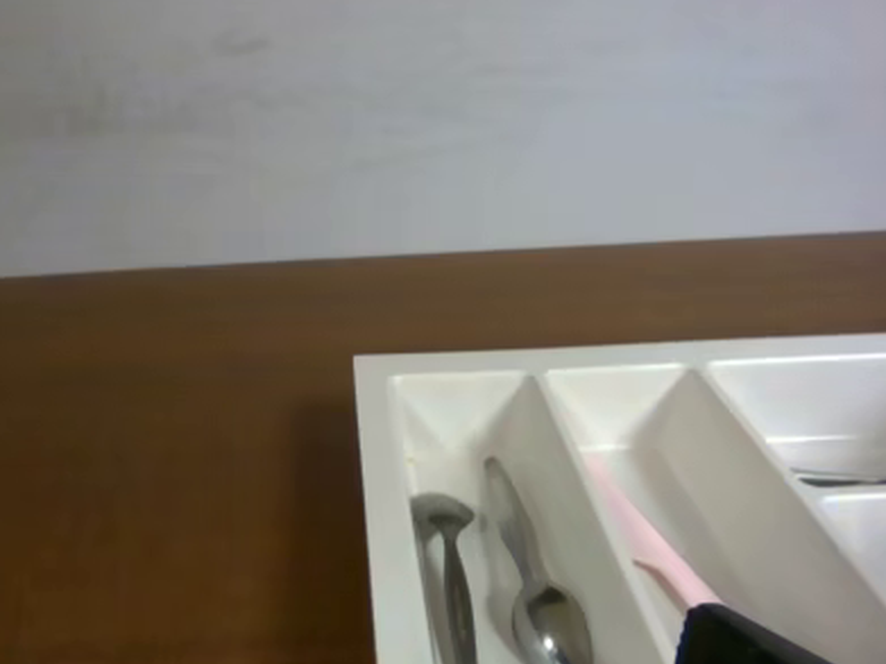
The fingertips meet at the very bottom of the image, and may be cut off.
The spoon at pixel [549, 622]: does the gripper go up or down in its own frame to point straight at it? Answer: To aim directly at the spoon at pixel [549, 622], the end effector must shift, in its own frame, down.
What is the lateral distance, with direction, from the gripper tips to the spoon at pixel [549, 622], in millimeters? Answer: Roughly 84 millimeters to the right for the spoon at pixel [549, 622].
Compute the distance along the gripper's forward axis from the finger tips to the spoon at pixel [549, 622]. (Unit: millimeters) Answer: Looks like 146 millimeters.
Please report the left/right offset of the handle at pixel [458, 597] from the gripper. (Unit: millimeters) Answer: About 53 millimeters to the right.
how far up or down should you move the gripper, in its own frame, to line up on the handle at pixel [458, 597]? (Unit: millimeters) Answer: The TCP, moving up or down in the gripper's own frame to center on the handle at pixel [458, 597], needs to go 141 millimeters down.
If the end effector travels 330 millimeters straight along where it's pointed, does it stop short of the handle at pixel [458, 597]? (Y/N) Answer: N
